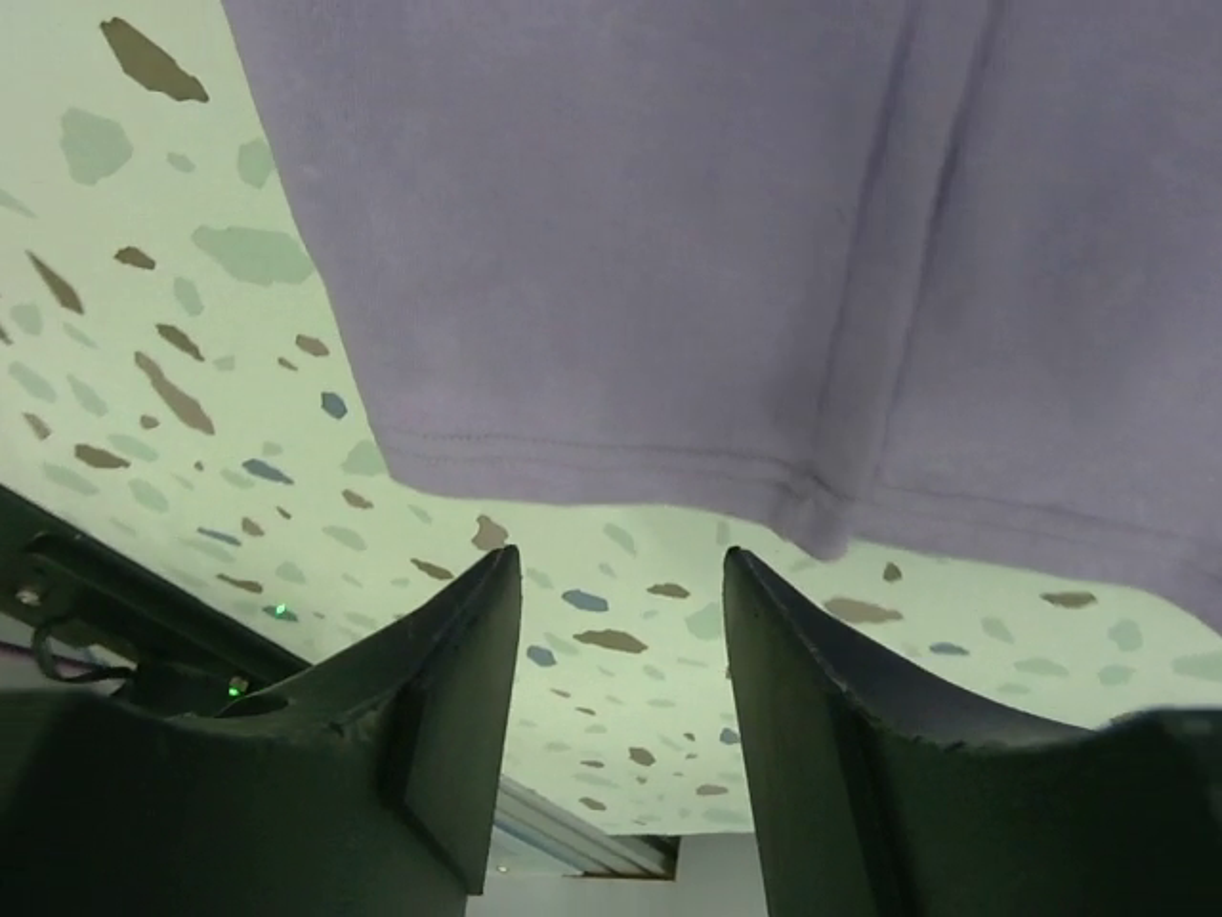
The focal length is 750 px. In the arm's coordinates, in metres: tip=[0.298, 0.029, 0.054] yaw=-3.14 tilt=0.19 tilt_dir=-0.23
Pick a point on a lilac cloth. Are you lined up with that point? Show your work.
Lilac cloth: pixel (829, 272)
Going straight down, the gripper lands at: (653, 413)
Error right in the picture ~ 0.033 m
Error up in the picture ~ 0.043 m
Picture right, in the arm's axes = (cos(yaw), sin(yaw)) = (cos(-3.14), sin(-3.14)) = (-1.000, -0.002)
Picture up, in the arm's axes = (-sin(yaw), cos(yaw)) = (0.002, -1.000)
Move = error right * picture right + error up * picture up = 0.033 * (-1.000, -0.002) + 0.043 * (0.002, -1.000) = (-0.033, -0.043) m
Goal = tip + move = (0.298, 0.029) + (-0.033, -0.043) = (0.265, -0.014) m
Distance to move = sqrt((-0.033)**2 + (-0.043)**2) = 0.054 m
Lined up (within 0.02 m)? 0.054 >= 0.02, so no
